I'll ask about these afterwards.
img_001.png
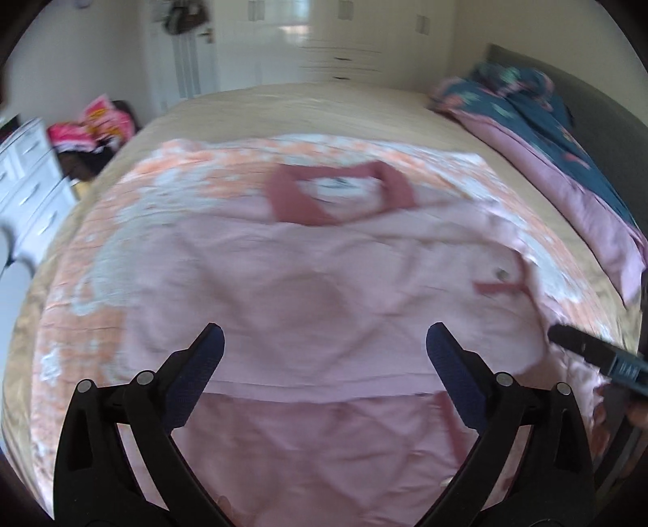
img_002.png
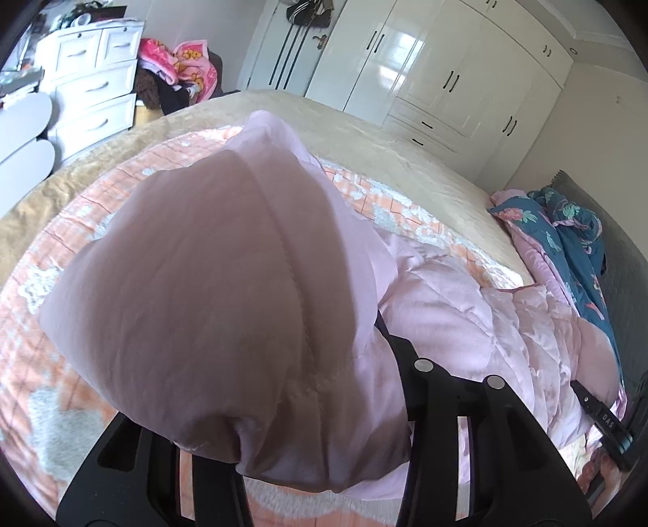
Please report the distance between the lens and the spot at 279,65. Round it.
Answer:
88 inches
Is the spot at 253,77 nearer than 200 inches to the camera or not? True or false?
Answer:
true
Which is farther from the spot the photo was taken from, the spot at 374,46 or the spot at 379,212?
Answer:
the spot at 374,46
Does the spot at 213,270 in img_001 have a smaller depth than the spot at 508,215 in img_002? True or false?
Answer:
true
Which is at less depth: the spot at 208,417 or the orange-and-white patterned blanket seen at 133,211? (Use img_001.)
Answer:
the spot at 208,417
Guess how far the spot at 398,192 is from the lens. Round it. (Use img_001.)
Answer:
14 inches
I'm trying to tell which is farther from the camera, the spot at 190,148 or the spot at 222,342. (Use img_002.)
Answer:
the spot at 190,148
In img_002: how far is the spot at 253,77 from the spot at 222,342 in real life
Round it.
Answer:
131 inches
